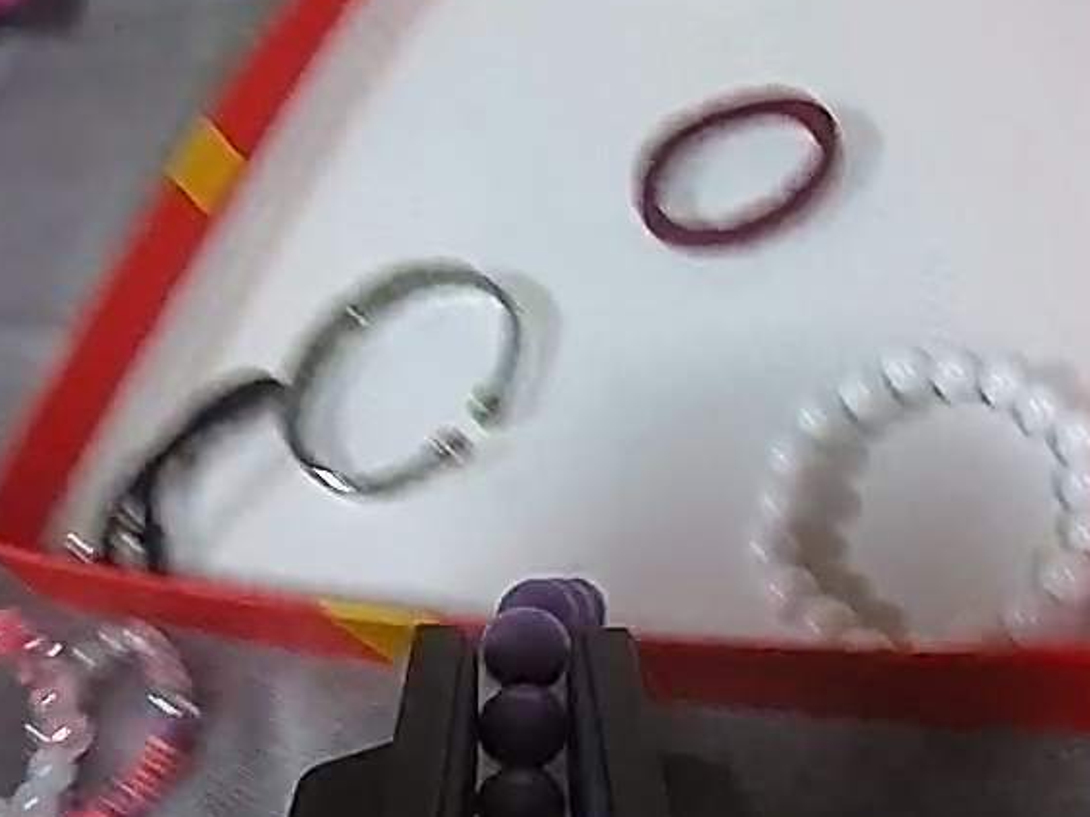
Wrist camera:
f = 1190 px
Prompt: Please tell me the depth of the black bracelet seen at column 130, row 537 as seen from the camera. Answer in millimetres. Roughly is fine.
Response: 279 mm

